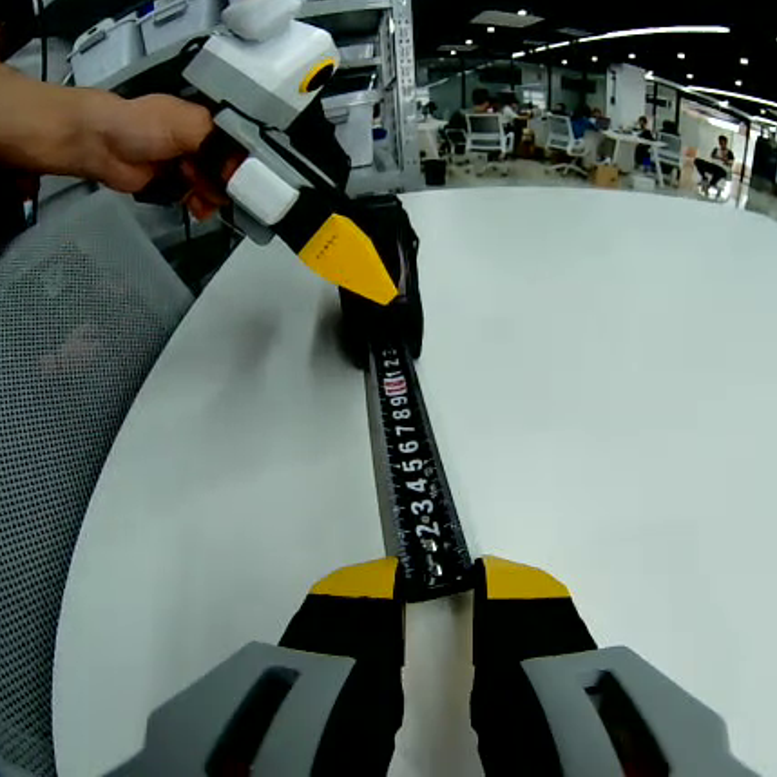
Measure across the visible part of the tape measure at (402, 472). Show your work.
Physical span ~ 2.4 cm
Opposite edges: (379, 476), (440, 466)
Apparent span = sqrt((440 - 379)**2 + (476 - 466)**2) = 62 px
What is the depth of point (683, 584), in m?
0.111
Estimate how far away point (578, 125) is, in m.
4.062
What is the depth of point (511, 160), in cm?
438.3
